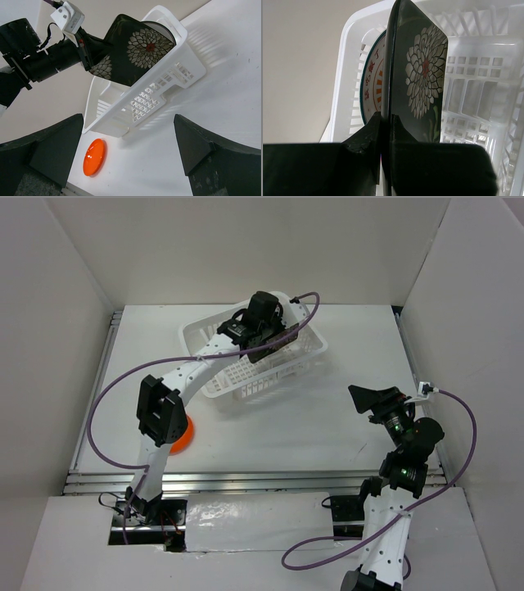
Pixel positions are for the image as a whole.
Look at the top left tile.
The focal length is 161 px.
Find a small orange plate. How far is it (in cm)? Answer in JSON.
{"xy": [94, 156], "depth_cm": 66.5}
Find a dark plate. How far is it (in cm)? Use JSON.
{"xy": [138, 48], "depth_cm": 45.0}
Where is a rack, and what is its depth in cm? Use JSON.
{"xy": [157, 101], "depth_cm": 47.5}
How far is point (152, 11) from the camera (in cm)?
54.6
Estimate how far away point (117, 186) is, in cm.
49.2
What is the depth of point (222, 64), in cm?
40.4
